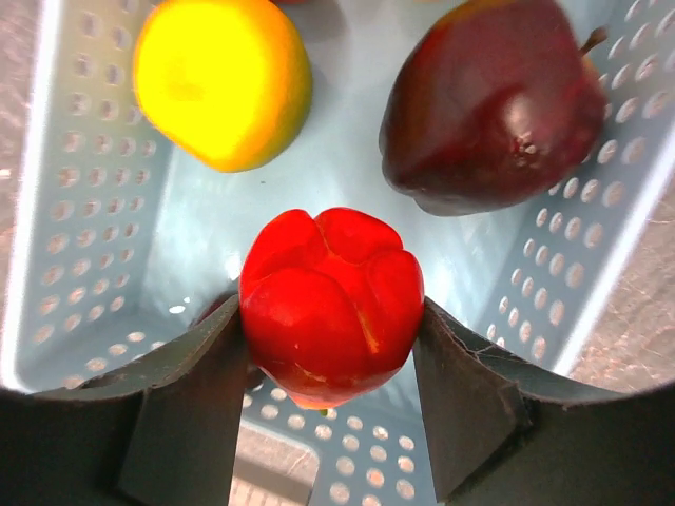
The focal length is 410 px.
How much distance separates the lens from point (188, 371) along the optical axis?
82mm

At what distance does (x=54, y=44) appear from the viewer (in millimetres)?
147

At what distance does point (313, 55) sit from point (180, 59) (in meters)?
0.071

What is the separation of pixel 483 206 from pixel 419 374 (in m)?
0.073

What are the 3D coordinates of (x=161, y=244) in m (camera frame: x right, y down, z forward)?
(-0.103, -0.006, 0.241)

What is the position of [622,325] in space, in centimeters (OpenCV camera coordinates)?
(14.8, 3.7, 21.1)

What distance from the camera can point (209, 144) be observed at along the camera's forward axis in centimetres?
17.1

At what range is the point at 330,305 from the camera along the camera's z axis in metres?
0.110

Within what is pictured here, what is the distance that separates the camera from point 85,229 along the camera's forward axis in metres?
0.193

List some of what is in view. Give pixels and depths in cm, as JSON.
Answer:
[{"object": "red fruit", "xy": [329, 291], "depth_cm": 11.2}]

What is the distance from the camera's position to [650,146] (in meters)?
0.125

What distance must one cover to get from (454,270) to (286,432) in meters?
0.117

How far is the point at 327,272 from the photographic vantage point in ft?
0.387

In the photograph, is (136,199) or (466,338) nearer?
(466,338)

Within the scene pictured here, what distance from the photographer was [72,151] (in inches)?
6.71

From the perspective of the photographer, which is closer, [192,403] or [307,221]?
[192,403]

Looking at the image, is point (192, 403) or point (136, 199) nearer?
point (192, 403)

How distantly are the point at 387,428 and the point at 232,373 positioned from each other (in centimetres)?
13.9
